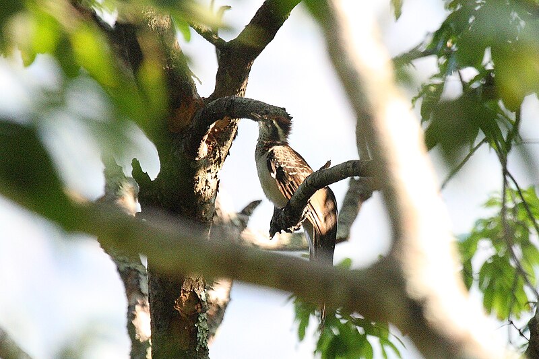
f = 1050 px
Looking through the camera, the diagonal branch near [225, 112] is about 42.5 inches away.
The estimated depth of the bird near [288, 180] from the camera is 59.1 inches.
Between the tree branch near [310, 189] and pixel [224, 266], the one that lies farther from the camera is the tree branch near [310, 189].
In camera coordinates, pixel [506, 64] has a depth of 24.7 inches.
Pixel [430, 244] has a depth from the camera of 25.5 inches.
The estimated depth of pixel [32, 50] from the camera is 24.8 inches.
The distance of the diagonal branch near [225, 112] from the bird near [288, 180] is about 17.1 inches.
